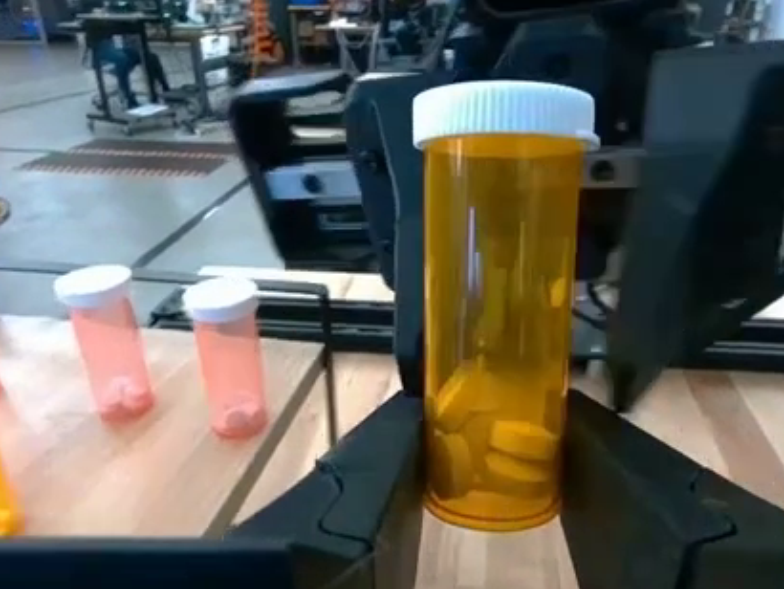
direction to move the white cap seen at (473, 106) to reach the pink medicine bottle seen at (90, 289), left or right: left
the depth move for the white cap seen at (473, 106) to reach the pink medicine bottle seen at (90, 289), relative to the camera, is farther
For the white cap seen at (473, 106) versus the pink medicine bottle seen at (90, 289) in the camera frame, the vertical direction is up.
